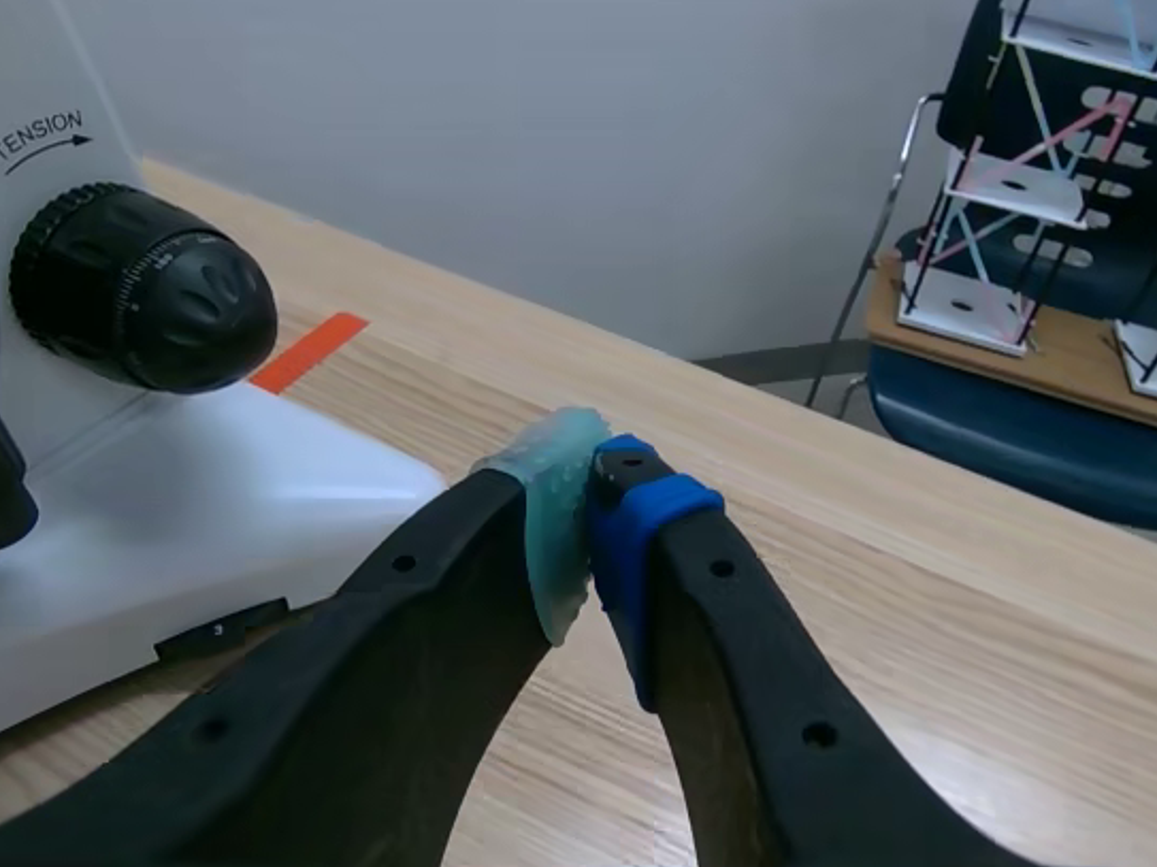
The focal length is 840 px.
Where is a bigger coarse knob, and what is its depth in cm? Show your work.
Location: (69, 243)
Endpoints: (105, 378), (185, 210)
Span in the image = √((185 - 105)² + (378 - 210)²) = 186 px
True span ≈ 5.4 cm
Distance = focal length · true span / span in the image = 840 · 5.4 / 186 = 24.4 cm
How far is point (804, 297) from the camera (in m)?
1.457
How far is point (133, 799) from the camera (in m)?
0.058
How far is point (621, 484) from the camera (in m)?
0.108
